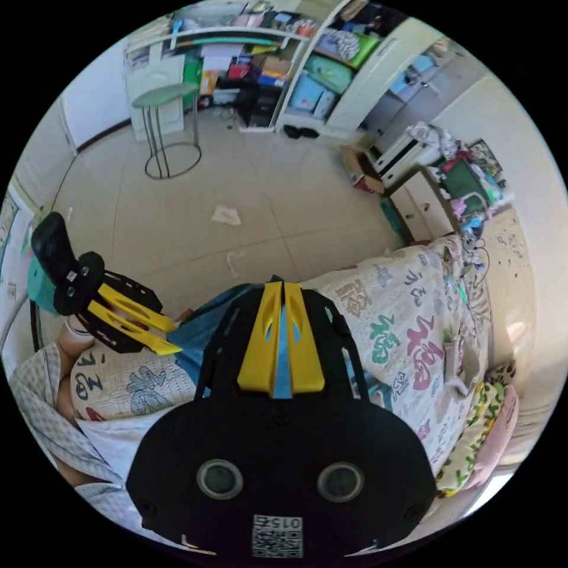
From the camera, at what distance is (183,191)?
0.815 metres

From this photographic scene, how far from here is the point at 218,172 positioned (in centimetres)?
91.7

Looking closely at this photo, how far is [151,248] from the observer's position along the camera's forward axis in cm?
69.1

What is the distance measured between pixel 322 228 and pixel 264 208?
386 millimetres

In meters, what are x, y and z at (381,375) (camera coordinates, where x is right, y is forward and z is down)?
(0.238, 0.335, 0.217)

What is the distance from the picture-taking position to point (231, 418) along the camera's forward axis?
42 mm

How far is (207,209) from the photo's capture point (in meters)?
0.833

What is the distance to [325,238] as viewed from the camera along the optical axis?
39.87 inches

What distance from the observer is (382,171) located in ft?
4.076

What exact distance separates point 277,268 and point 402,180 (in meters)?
1.416

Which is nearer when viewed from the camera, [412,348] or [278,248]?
[412,348]

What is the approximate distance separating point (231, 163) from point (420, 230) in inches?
62.76

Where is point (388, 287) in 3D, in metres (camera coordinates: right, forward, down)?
(0.297, 0.422, 0.002)

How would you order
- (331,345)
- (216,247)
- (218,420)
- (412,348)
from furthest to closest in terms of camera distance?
(216,247) → (412,348) → (331,345) → (218,420)

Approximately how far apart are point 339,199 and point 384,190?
0.595m

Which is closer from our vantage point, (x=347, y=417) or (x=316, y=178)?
(x=347, y=417)

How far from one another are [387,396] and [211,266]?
0.851m

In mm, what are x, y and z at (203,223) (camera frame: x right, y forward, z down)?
(-441, 807, -344)

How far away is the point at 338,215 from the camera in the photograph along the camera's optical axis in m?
1.107

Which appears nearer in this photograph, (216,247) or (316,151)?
(216,247)

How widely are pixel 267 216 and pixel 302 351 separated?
0.974 m

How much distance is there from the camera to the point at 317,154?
4.163 feet

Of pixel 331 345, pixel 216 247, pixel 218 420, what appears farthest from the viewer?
pixel 216 247
